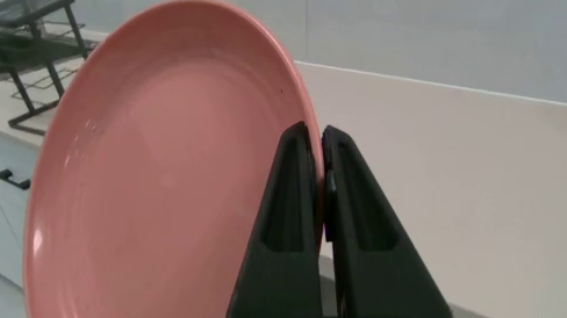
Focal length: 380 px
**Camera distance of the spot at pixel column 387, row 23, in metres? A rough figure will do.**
The spot at pixel column 387, row 23 sits about 0.80 m away.

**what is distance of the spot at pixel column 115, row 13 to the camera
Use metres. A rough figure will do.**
Roughly 1.24 m from the viewpoint.

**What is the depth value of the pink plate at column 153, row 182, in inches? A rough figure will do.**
Maybe 7 in.

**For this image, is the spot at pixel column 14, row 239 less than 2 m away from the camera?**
Yep.

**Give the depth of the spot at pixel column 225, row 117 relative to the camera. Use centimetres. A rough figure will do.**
I'd estimate 15 cm.

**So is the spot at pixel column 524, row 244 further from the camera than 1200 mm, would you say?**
Nope.

